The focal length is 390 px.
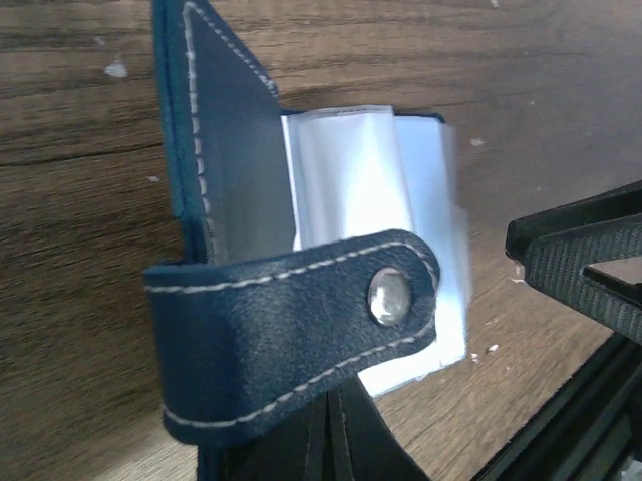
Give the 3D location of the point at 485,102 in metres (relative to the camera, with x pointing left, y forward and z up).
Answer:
(-0.081, 0.199, 0.072)

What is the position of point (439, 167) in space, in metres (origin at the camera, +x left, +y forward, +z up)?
(-0.042, 0.143, 0.028)

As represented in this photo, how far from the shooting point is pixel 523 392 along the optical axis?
0.709 ft

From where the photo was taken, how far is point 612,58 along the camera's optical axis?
0.286 metres

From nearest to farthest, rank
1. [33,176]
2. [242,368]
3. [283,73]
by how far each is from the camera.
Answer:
[242,368], [33,176], [283,73]

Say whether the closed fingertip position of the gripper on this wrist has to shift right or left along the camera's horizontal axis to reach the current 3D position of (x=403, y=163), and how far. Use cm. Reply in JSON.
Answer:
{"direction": "right", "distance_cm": 2.6}

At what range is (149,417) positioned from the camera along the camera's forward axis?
0.109 meters

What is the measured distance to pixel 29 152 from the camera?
95mm

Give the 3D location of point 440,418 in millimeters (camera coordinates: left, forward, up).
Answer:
(-53, 178, -79)

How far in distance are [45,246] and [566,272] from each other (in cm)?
14.5

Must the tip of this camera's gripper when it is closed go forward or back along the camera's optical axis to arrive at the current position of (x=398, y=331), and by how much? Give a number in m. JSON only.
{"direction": "back", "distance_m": 0.022}

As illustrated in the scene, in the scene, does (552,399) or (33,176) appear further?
(552,399)

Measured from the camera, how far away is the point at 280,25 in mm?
134

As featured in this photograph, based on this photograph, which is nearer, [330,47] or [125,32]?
[125,32]

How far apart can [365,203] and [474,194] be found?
94mm

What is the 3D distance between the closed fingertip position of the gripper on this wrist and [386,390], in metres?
0.047

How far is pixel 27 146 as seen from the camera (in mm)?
95

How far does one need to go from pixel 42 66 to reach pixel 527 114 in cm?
22.4

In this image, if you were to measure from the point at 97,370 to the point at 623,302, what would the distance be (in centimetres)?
14.9

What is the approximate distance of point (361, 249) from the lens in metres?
0.069

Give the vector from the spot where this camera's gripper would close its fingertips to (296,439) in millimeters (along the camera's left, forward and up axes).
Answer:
(5, -36, 5)

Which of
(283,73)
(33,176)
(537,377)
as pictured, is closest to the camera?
(33,176)

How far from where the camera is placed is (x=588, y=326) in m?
0.261

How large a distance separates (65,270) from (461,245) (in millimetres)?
158

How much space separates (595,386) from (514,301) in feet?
0.404

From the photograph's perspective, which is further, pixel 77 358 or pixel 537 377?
pixel 537 377

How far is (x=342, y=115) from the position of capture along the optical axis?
4.74 inches
